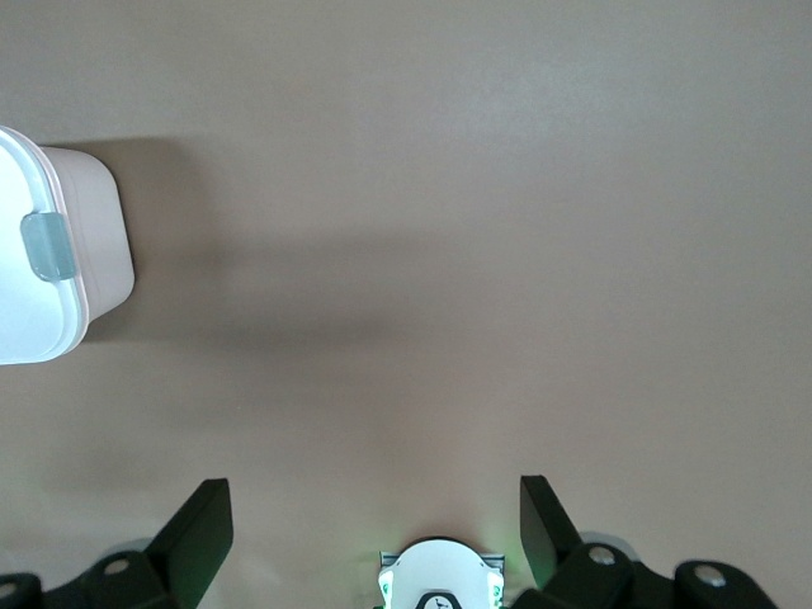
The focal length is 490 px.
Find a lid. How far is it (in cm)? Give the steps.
Pixel: (43, 311)
Endpoints: (43, 154), (43, 360)
Apparent size = 360 - 154 = 206 px
Real size: about 21.2 cm
Depth = focal length * real size / apparent size = 490 * 21.2 / 206 = 50.4 cm
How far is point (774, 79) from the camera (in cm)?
52.8
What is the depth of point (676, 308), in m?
0.607
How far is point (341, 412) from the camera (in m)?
0.680
